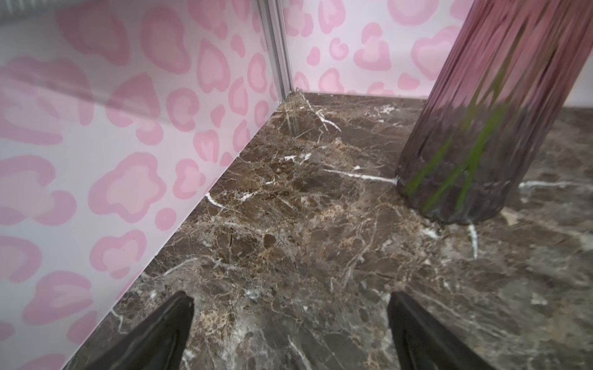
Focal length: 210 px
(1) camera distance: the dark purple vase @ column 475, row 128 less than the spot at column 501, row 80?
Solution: Nope.
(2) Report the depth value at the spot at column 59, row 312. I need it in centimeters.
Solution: 23.2 cm.
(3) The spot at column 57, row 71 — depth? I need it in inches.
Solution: 7.7 in.
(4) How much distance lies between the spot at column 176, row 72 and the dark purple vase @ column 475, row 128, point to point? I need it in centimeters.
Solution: 34.4 cm.
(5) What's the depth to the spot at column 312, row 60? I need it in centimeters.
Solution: 45.1 cm.
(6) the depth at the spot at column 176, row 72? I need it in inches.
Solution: 11.5 in.
